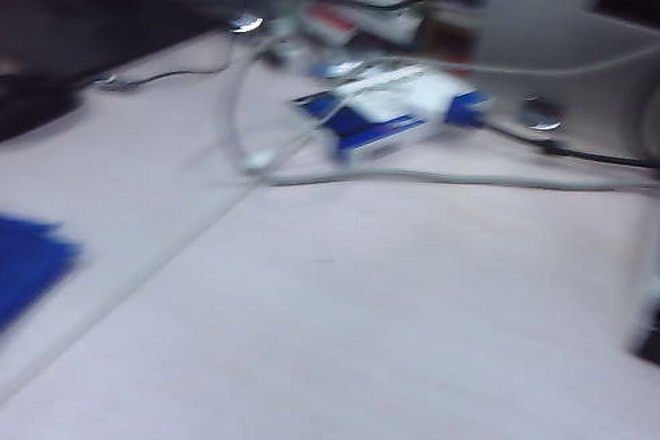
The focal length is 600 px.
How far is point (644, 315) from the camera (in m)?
0.421
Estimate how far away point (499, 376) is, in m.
0.397
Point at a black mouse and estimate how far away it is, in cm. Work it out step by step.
Position in the image: (3, 107)
Opposite edges: (0, 76), (23, 132)
Size in the image = √((23 - 0)² + (132 - 76)²) = 61 px
Physical size ≈ 5.3 cm
Depth = focal length · physical size / size in the image = 600 · 5.3 / 61 = 52.1 cm
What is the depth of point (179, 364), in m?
0.373
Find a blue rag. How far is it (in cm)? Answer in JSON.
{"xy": [6, 260], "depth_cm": 40.9}
